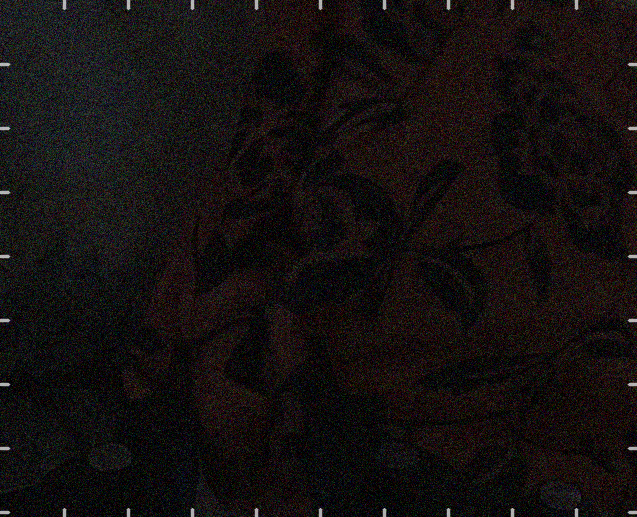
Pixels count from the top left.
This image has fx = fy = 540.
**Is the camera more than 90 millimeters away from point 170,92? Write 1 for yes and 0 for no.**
1

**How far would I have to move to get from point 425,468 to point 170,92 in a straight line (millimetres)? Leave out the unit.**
124

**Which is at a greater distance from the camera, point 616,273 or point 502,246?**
point 616,273

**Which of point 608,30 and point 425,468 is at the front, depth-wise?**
point 425,468

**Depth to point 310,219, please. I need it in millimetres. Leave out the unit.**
118

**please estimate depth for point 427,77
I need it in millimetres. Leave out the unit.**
137

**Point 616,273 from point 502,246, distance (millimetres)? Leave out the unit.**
57

